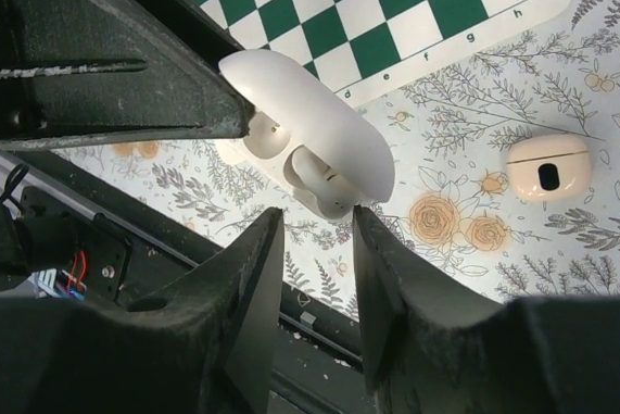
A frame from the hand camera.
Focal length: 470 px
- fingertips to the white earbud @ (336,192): 1.0 centimeters
